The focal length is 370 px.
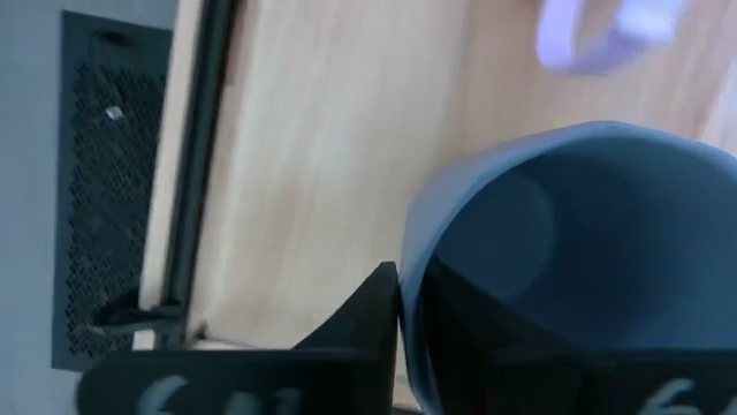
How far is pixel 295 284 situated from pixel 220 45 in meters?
0.216

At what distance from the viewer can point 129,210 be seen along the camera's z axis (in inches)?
24.35

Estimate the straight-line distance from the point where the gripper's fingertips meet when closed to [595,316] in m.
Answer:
0.082

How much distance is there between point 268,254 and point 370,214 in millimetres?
53

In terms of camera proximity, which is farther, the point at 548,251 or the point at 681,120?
the point at 681,120

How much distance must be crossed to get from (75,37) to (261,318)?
64.3 centimetres

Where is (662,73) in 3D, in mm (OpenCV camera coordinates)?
(242, -116, 308)

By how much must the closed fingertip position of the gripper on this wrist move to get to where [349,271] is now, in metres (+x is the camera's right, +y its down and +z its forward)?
(-0.021, 0.010, 0.075)

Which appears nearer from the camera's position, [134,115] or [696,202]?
[696,202]

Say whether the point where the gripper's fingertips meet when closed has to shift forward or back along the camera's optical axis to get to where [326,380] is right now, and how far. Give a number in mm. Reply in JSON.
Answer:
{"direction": "back", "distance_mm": 74}

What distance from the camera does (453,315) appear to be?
7.3 centimetres

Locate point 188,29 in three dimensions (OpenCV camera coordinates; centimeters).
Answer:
(-14.3, -14.2, 28.8)

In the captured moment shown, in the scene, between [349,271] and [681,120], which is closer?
[349,271]

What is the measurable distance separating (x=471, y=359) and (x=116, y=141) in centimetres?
70.1

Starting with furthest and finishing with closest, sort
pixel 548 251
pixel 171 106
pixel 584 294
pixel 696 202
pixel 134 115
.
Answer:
pixel 134 115, pixel 171 106, pixel 548 251, pixel 584 294, pixel 696 202

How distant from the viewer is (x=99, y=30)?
56.9 cm

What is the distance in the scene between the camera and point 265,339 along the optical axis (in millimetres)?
190

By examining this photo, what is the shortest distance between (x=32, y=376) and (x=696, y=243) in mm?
951

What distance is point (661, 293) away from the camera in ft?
0.401

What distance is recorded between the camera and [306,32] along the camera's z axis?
0.539 feet

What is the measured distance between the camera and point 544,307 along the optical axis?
157 mm

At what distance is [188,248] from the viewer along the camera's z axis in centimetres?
32.2

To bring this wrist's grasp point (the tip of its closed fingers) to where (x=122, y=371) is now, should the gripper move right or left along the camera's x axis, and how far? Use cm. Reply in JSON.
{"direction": "left", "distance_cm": 3.4}

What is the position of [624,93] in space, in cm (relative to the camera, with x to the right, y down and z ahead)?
(21.3, -9.9, 31.1)

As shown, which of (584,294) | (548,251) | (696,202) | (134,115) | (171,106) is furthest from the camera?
(134,115)

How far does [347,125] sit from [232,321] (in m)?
0.114

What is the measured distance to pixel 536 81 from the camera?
0.310 meters
